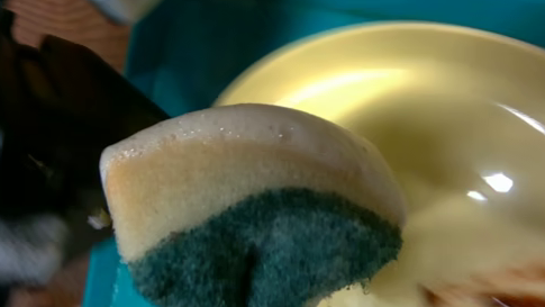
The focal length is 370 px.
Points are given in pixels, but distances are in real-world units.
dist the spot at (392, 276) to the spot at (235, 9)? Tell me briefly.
It comes to 0.14 m.
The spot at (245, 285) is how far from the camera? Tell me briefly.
Looks like 0.07 m.
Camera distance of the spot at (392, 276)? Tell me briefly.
Depth: 0.14 m.
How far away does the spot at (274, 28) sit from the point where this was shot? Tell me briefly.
Somewhere near 0.17 m.
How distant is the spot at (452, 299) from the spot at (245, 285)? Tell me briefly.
Estimated: 0.09 m.
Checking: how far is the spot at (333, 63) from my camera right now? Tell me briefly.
Somewhere near 0.14 m.
